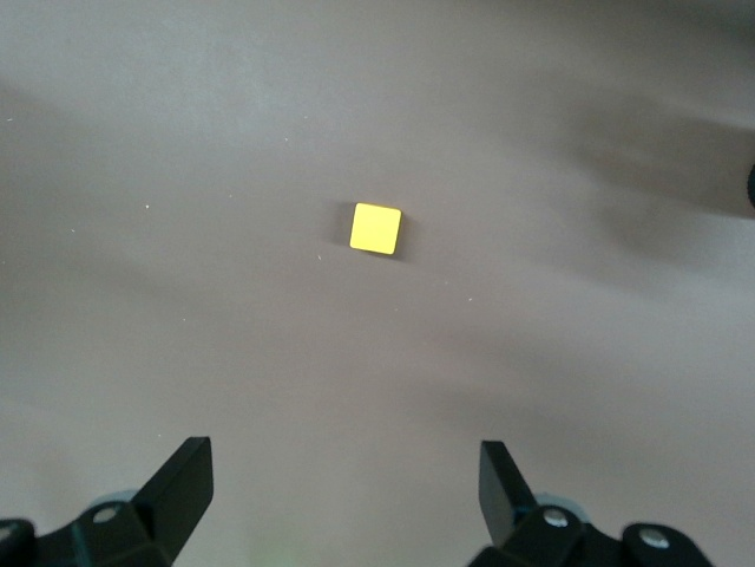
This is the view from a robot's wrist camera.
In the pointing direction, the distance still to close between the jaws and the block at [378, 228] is 0.35 m.
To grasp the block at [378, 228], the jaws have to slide right.
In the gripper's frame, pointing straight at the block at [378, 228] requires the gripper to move up.
